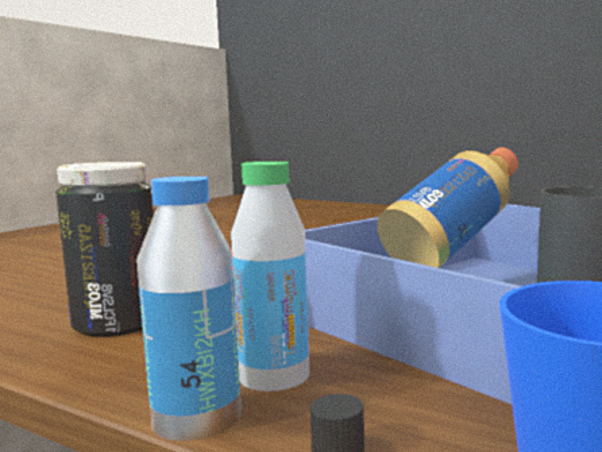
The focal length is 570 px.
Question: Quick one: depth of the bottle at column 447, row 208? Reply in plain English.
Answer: The bottle at column 447, row 208 has a depth from the camera of 47.4 centimetres.

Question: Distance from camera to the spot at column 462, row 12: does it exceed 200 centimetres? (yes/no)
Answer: No.

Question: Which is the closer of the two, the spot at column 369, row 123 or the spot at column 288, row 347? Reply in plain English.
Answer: Of the spot at column 369, row 123 and the spot at column 288, row 347, the shallower in depth is the spot at column 288, row 347.

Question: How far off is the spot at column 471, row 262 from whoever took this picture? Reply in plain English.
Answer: The distance between the lens and the spot at column 471, row 262 is 67.9 centimetres.

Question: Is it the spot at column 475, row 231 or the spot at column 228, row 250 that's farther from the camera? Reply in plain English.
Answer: In terms of distance to the camera, between the spot at column 475, row 231 and the spot at column 228, row 250 the larger belongs to the spot at column 475, row 231.

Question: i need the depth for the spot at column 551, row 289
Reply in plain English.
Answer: Seen from the camera, the spot at column 551, row 289 lies at a depth of 28.0 centimetres.

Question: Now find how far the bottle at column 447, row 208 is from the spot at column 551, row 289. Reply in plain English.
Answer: Taking depth into account, the spot at column 551, row 289 and the bottle at column 447, row 208 are 20.0 centimetres apart.

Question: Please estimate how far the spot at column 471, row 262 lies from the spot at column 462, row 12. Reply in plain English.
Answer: The distance of the spot at column 471, row 262 from the spot at column 462, row 12 is about 58.7 centimetres.

